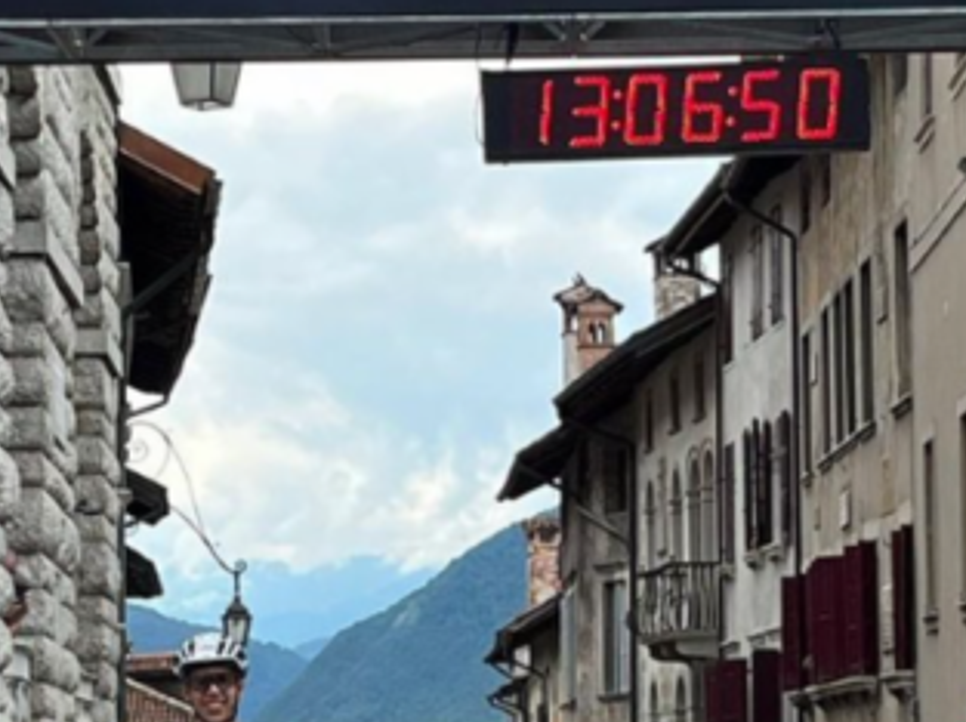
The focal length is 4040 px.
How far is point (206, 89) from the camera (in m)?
22.406
